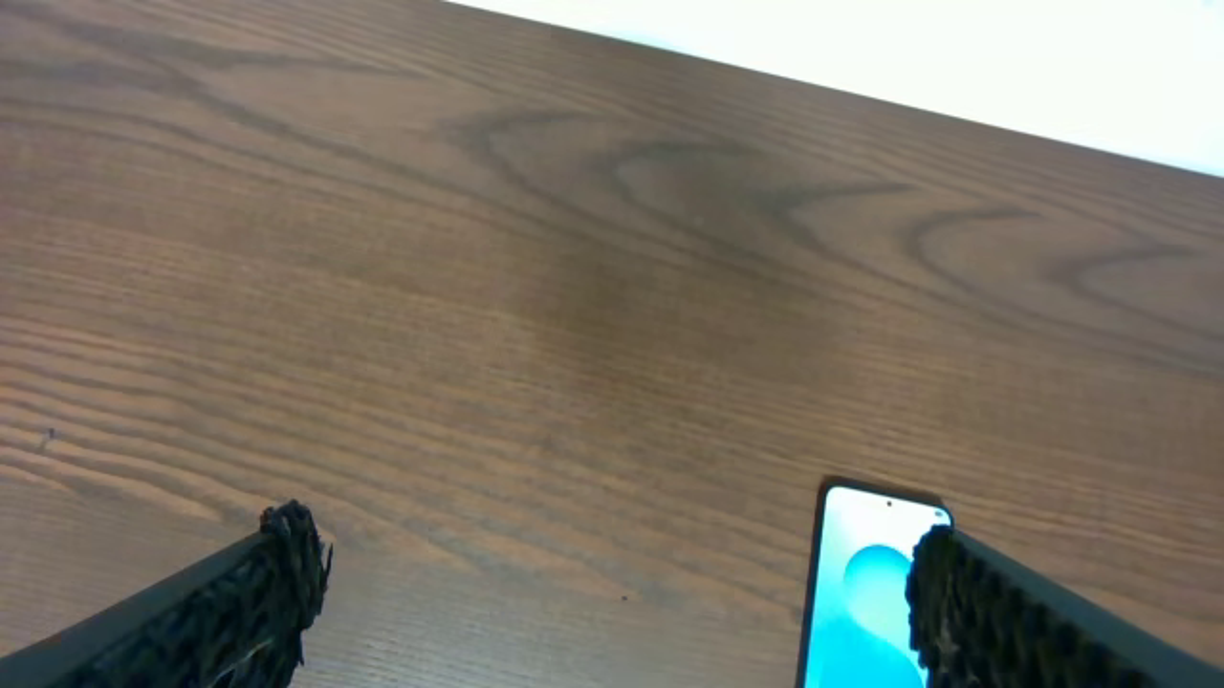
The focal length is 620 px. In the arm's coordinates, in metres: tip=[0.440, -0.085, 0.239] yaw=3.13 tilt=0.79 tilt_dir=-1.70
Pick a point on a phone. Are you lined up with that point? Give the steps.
Phone: pixel (873, 518)
Spot straight below the gripper: (559, 555)
Gap right in the image ≈ 0.171 m
Gap up in the image ≈ 0.020 m
Image right, in the arm's axes = (cos(yaw), sin(yaw)) = (cos(3.13), sin(3.13)) = (-1.000, 0.012)
Image up, in the arm's axes = (-sin(yaw), cos(yaw)) = (-0.012, -1.000)
Move = gap right · image right + gap up · image up = 0.171 · (-1.000, 0.012) + 0.020 · (-0.012, -1.000) = (-0.171, -0.018) m
Goal = tip + move = (0.440, -0.085) + (-0.171, -0.018) = (0.269, -0.103) m
Length of the move = √((-0.171)² + (-0.018)²) = 0.172 m
Lined up (within 0.02 m)? 0.172 ≥ 0.02, so no
